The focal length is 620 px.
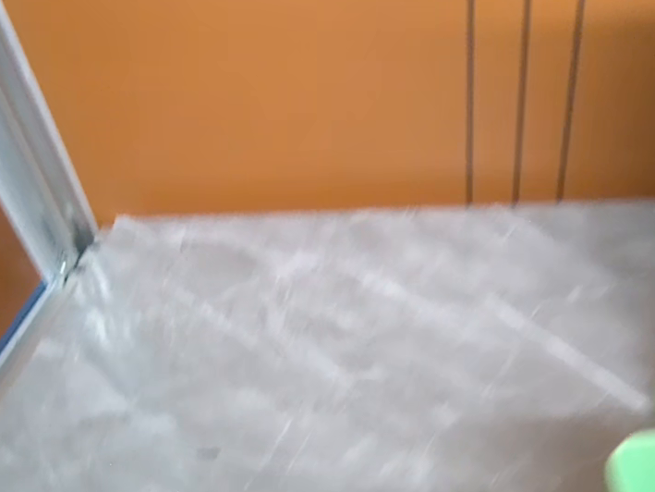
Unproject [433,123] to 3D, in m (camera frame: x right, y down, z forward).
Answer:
(0.084, -0.085, 0.484)

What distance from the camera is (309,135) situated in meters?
0.505

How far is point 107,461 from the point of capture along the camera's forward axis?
0.349m

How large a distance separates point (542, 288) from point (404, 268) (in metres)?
0.098

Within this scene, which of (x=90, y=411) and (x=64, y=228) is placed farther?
(x=64, y=228)

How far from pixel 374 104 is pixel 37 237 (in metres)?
0.295

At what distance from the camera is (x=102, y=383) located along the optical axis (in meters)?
0.398

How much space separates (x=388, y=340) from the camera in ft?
1.266

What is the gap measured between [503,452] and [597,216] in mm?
223

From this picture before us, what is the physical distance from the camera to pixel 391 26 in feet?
1.483

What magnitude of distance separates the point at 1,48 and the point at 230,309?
23.8cm

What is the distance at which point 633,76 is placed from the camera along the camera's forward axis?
1.445 feet

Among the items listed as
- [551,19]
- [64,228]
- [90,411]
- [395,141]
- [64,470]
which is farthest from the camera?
[64,228]

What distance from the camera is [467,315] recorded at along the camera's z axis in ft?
1.287

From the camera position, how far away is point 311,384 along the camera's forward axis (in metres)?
0.368

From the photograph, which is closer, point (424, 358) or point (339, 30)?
point (424, 358)

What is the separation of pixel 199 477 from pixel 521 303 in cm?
22.0

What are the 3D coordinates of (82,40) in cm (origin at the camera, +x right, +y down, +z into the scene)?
(-16.7, -13.0, 49.4)

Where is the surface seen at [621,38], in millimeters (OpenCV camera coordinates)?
(206, -133, 429)

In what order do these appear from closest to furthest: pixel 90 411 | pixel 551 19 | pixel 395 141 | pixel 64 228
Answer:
pixel 90 411, pixel 551 19, pixel 395 141, pixel 64 228

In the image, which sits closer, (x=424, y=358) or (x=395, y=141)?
(x=424, y=358)

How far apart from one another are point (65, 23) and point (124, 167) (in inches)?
4.11

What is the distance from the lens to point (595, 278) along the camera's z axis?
1.314 feet
